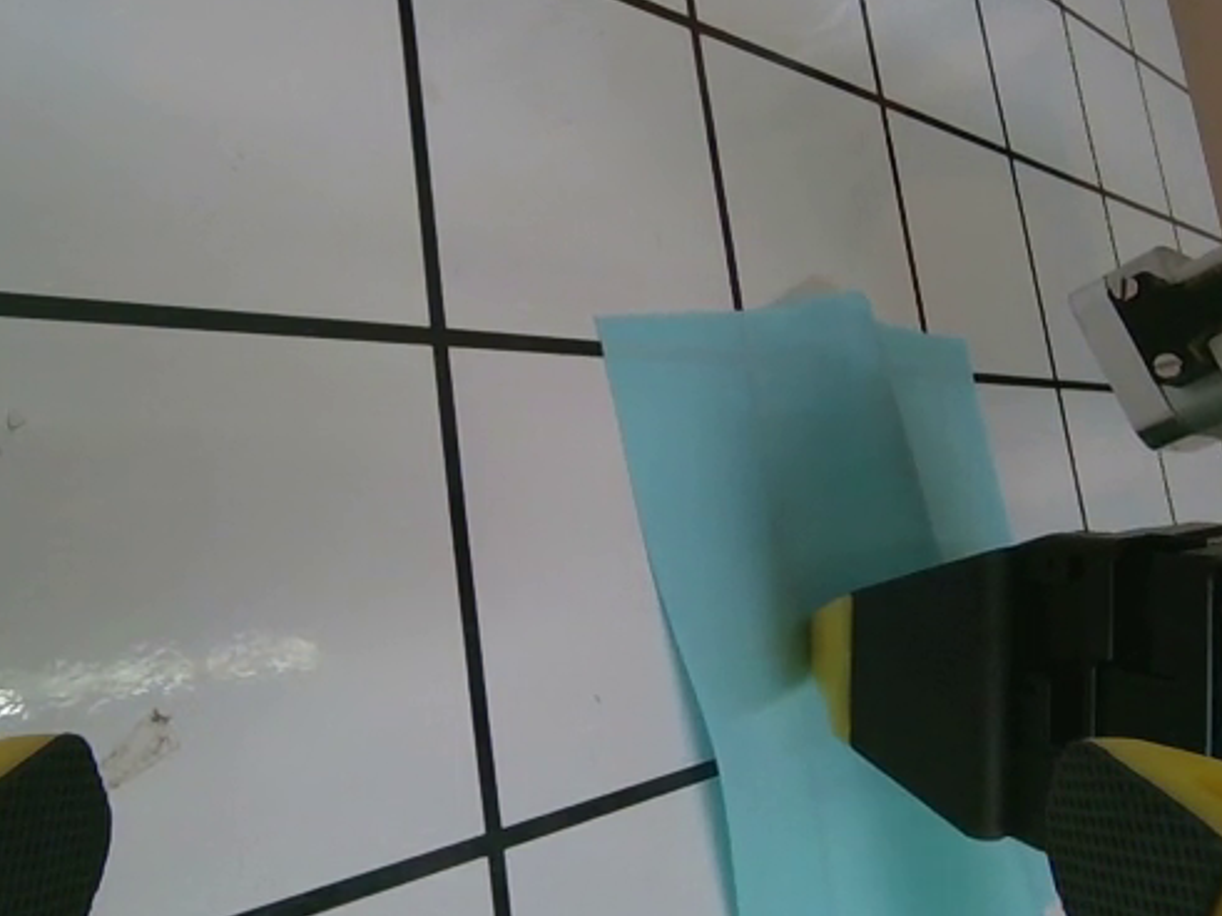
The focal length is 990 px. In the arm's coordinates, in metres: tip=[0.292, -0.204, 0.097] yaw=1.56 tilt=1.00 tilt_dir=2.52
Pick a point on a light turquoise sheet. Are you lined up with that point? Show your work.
Light turquoise sheet: at (802, 441)
Spot straight below the gripper: (210, 758)
Offset right in the picture ≈ 0.160 m
Offset up in the picture ≈ 0.082 m
Picture right, in the arm's axes = (cos(yaw), sin(yaw)) = (cos(1.56), sin(1.56)) = (0.011, 1.000)
Picture up, in the arm's axes = (-sin(yaw), cos(yaw)) = (-1.000, 0.011)
Move = offset right × picture right + offset up × picture up = 0.160 × (0.011, 1.000) + 0.082 × (-1.000, 0.011) = (-0.080, 0.161) m
Target = tip + move = (0.292, -0.204) + (-0.080, 0.161) = (0.212, -0.043) m
Distance to move = √((-0.080)² + 0.161²) = 0.180 m
Lined up (within 0.02 m)? 0.180 ≥ 0.02, so no
